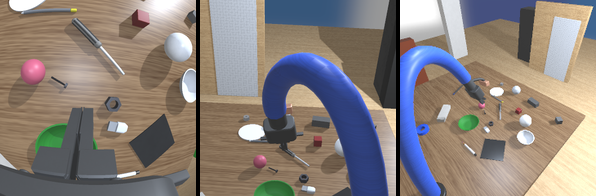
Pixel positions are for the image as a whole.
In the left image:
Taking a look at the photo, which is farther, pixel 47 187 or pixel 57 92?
pixel 57 92

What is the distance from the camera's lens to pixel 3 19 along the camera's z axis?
16.4cm

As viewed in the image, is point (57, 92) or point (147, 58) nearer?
point (57, 92)

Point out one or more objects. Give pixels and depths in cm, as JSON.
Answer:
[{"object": "pencil", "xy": [128, 174], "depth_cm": 25.3}, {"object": "pen", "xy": [49, 10], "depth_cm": 17.8}, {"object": "plug", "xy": [117, 127], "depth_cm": 22.4}, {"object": "screwdriver", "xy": [94, 40], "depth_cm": 19.6}, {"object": "bolt", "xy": [60, 82], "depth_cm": 20.1}, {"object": "nut", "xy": [116, 106], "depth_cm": 22.6}]

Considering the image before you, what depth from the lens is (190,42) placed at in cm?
17.9

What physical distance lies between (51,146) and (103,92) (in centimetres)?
14.4

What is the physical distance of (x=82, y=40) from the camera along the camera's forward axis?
0.205 meters

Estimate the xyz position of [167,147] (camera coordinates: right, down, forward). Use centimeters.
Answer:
(18.8, 13.5, 27.4)

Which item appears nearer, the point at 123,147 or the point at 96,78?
the point at 96,78

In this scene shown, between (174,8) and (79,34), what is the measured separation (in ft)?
0.959

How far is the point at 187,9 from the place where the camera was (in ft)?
0.797

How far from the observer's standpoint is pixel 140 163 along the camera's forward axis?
0.871 feet

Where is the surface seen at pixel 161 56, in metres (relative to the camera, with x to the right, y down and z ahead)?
(0.145, -0.095, 0.239)

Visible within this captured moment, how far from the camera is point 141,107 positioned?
24.4 centimetres

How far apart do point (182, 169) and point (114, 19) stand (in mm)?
516

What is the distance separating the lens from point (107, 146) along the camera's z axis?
24.0cm

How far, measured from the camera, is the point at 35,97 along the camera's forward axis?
0.202m

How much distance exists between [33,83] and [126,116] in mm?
183
